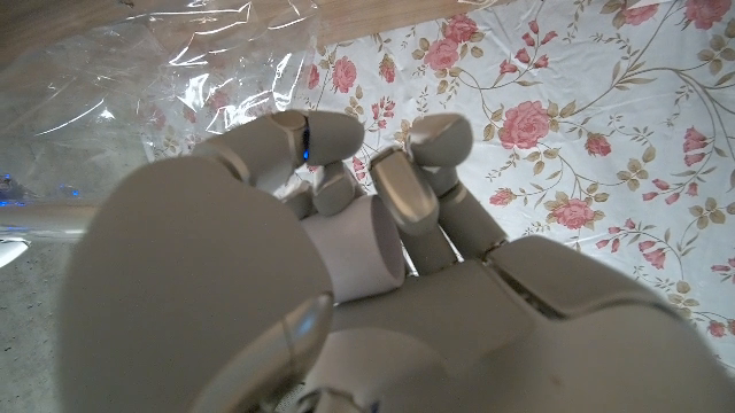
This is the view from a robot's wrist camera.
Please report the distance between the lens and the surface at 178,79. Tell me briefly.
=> The camera sees the surface at 178,79 at a depth of 66.3 centimetres.
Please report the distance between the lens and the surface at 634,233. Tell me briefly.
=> The camera sees the surface at 634,233 at a depth of 46.3 centimetres.
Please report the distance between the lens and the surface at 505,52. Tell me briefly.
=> The camera sees the surface at 505,52 at a depth of 45.6 centimetres.
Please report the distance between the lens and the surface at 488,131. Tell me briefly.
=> The camera sees the surface at 488,131 at a depth of 49.8 centimetres.
